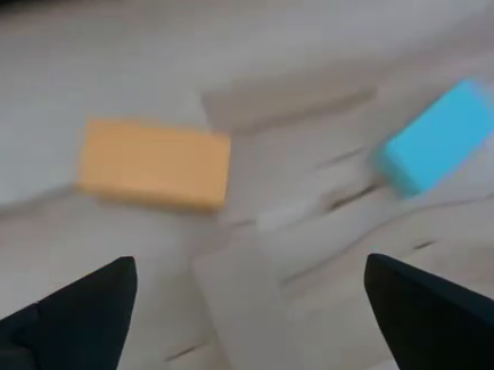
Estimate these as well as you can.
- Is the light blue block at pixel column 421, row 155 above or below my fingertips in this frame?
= above
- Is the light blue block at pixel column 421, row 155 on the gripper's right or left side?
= right
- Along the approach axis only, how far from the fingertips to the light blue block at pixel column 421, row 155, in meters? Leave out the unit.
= 0.083
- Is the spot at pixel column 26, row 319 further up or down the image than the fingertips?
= down
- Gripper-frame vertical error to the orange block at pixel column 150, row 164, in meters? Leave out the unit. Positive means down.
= -0.020
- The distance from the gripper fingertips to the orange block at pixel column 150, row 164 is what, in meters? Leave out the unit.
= 0.069
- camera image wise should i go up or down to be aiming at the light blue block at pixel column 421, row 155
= up
